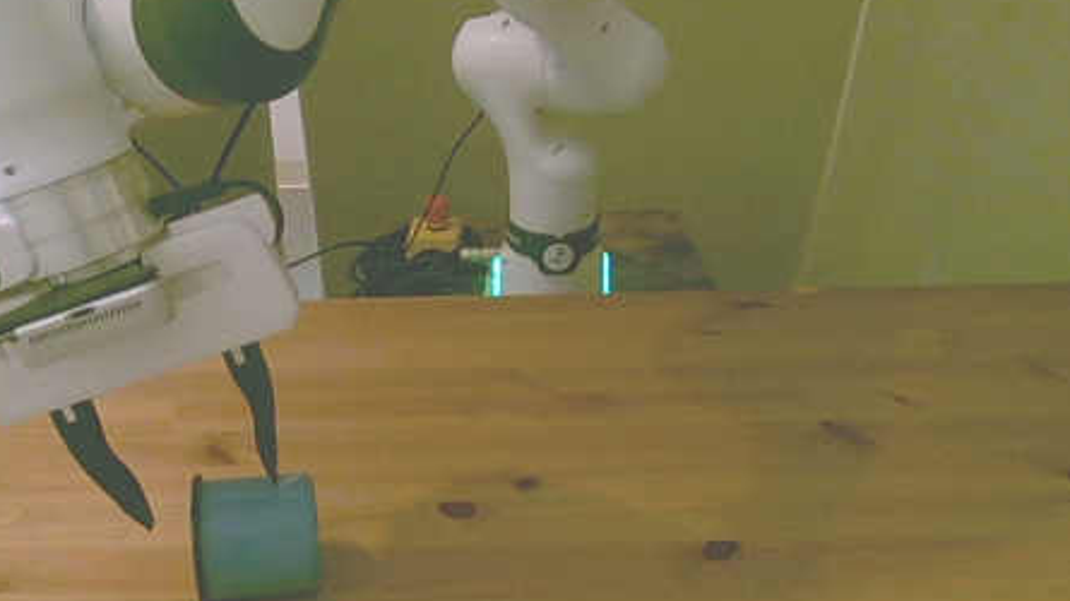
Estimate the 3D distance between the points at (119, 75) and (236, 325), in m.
0.15
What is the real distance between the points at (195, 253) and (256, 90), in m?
0.10
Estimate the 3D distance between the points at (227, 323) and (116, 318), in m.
0.06
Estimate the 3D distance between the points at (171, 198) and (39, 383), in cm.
13.6
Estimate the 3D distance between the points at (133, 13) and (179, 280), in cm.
14.5
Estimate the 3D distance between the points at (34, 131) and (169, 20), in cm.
9.2
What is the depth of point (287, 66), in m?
0.49
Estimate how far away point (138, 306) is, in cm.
54.5
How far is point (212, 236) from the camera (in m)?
0.53
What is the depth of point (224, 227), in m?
0.53
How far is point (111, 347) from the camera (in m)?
0.55
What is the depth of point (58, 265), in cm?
50.8
